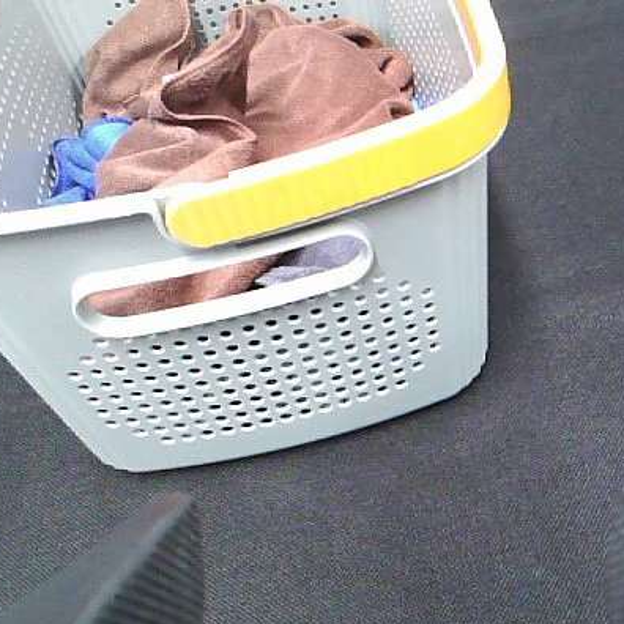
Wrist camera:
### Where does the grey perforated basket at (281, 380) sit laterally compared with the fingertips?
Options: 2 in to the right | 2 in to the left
2 in to the left

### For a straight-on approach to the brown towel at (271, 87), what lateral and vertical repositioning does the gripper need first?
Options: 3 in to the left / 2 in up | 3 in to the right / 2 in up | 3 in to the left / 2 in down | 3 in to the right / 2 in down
3 in to the left / 2 in up

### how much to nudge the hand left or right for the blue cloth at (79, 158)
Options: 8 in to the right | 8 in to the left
8 in to the left

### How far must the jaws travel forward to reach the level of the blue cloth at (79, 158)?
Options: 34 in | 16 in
16 in

